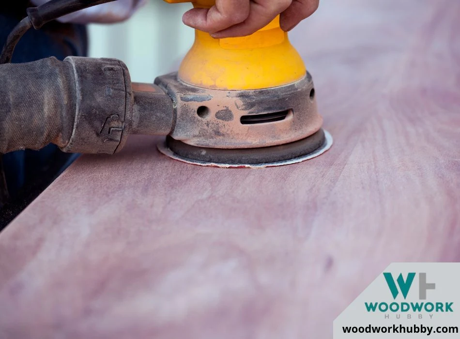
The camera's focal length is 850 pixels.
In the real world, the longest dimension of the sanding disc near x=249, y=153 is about 0.125 meters.
